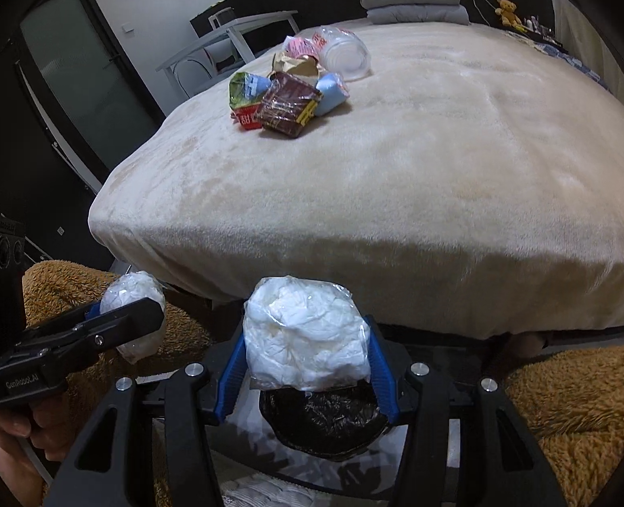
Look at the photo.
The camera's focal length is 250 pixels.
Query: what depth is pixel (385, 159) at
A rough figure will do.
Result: 6 inches or so.
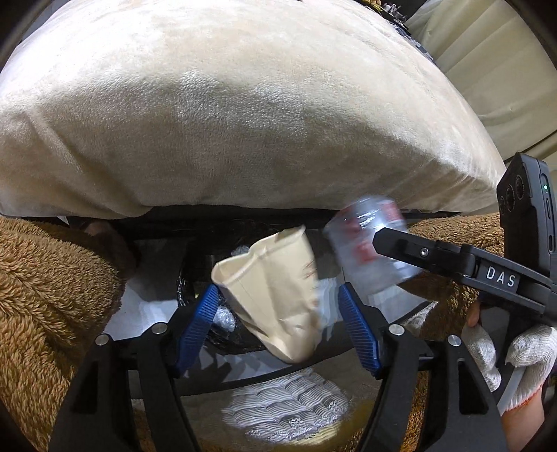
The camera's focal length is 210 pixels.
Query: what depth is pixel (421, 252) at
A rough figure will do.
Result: 4 inches or so.
